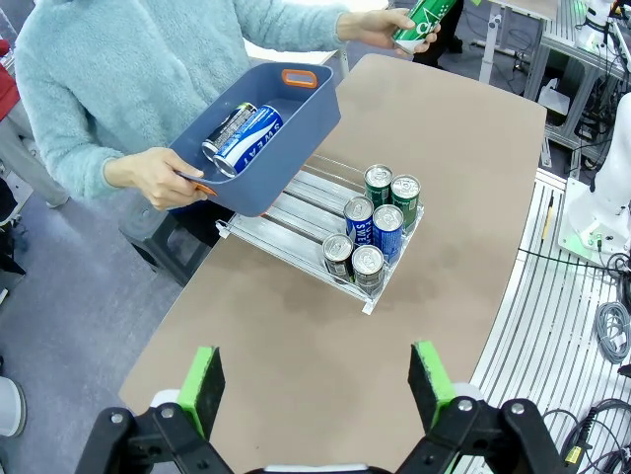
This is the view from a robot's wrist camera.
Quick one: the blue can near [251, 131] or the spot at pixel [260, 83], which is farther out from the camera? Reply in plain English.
The spot at pixel [260, 83] is more distant.

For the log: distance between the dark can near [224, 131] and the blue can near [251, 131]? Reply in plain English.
Around 54 mm, point to point.

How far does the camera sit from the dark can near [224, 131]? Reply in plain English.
Depth: 573 mm.

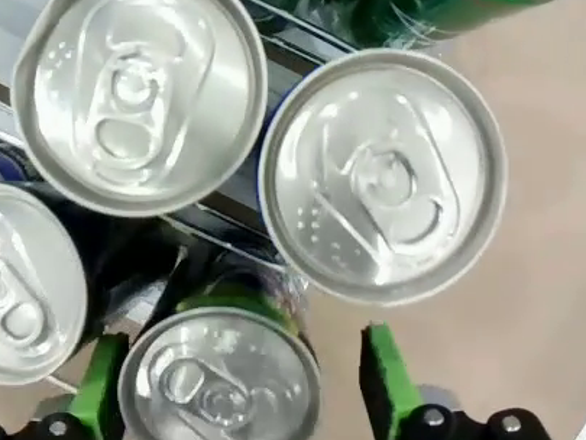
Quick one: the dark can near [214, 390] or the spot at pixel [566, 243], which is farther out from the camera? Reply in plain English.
The spot at pixel [566, 243] is more distant.

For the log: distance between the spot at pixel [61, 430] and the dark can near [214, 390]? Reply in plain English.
Around 43 mm, point to point.

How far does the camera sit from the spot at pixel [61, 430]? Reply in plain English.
Depth: 95 mm.

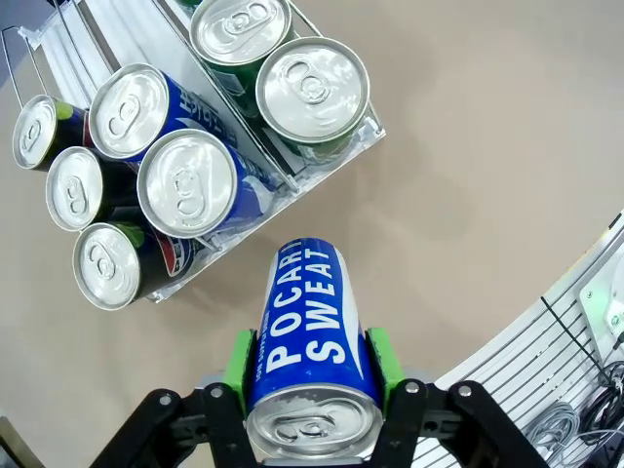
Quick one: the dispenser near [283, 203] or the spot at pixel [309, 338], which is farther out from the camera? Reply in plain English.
The dispenser near [283, 203] is more distant.

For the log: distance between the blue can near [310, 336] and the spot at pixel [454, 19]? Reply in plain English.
Around 319 mm, point to point.

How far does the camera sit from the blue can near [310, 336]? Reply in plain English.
Depth: 124 mm.

